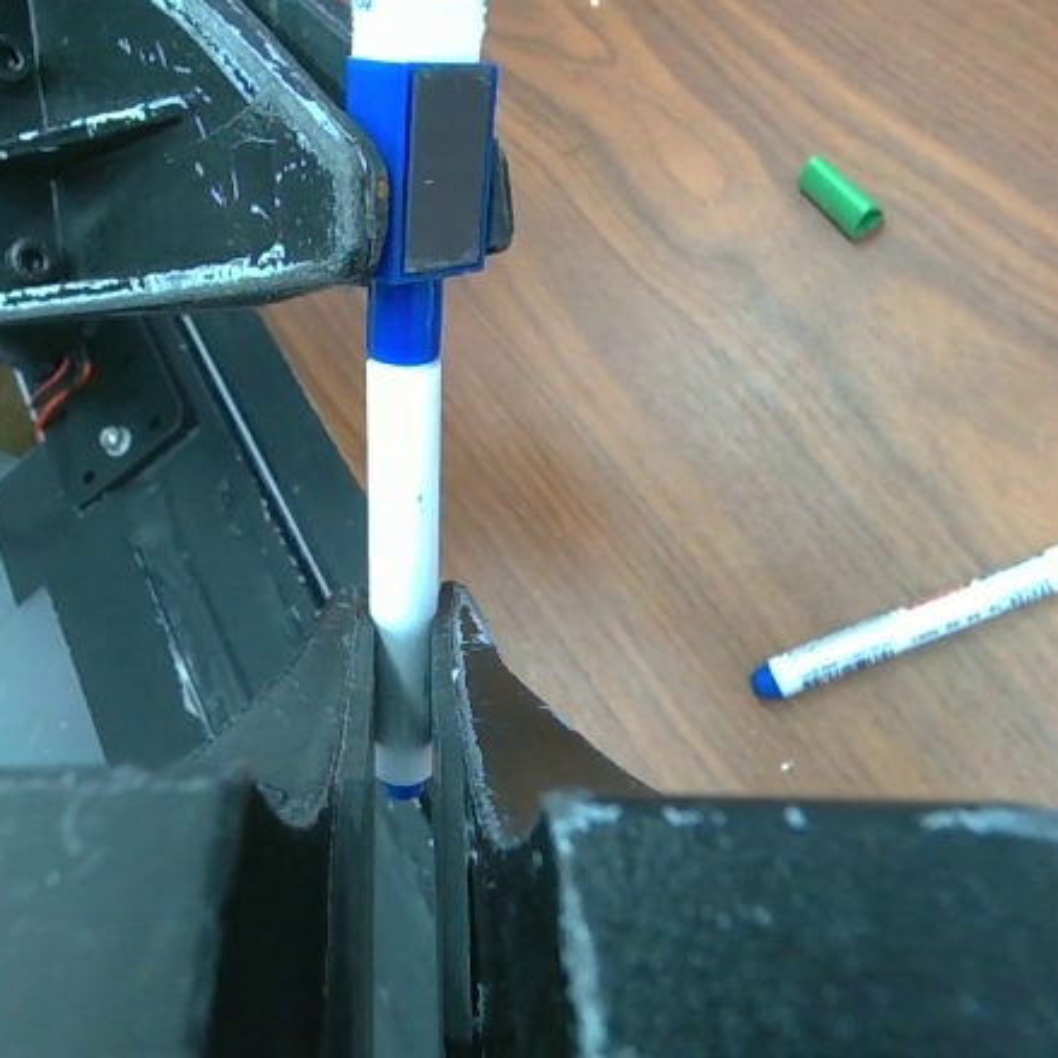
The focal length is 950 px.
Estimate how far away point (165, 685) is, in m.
0.378
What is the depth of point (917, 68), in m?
0.327
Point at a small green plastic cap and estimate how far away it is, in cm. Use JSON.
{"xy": [825, 189], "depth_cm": 31.9}
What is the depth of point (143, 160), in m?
0.125
